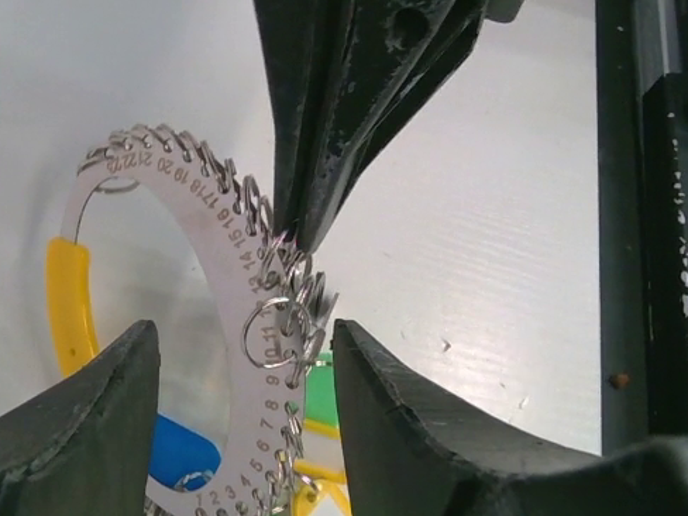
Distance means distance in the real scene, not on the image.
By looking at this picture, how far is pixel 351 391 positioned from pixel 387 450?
0.102ft

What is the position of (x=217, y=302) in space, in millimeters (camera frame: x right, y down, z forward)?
(-40, 14, 186)

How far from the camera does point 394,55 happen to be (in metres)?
0.13

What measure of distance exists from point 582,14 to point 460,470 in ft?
1.28

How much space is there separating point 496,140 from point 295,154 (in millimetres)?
196

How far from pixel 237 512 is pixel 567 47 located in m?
0.32

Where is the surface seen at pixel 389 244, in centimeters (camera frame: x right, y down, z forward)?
(1.9, -0.6, 28.2)

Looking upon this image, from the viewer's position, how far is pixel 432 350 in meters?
0.26

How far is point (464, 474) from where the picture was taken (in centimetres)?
6.1

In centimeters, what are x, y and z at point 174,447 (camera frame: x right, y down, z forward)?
(-6.1, 6.8, 20.9)

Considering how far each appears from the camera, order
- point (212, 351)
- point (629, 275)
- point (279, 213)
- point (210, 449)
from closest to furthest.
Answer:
1. point (279, 213)
2. point (210, 449)
3. point (212, 351)
4. point (629, 275)

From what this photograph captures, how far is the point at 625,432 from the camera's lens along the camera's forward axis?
28.6cm

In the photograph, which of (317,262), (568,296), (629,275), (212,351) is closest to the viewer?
(212,351)

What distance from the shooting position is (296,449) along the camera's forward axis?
0.18 metres

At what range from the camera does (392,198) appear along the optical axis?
0.29 metres

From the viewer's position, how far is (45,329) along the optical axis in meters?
0.22

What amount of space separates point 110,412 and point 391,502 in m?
0.04

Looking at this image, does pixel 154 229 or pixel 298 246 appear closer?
pixel 298 246

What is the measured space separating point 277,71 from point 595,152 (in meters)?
0.25

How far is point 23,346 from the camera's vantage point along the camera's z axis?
21.9 cm

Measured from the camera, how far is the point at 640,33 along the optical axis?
406 mm

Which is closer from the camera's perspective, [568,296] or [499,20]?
[499,20]

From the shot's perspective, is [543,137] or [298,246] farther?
[543,137]
